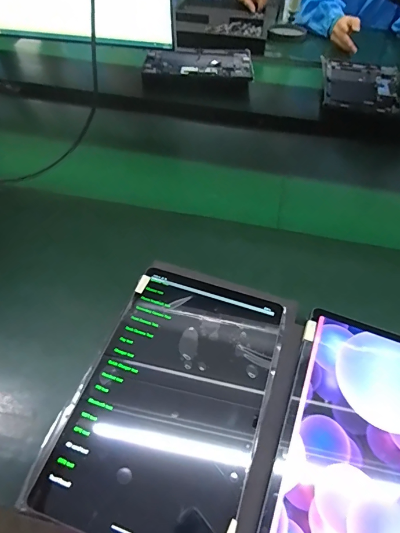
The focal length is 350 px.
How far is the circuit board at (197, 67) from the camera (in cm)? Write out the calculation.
Endpoints: (142, 65), (253, 67)
Real size ≈ 26.5 cm
Apparent size = √((253 − 142)² + (67 − 65)²) = 111 px
Depth = focal length × real size / apparent size = 350 × 26.5 / 111 = 83.6 cm
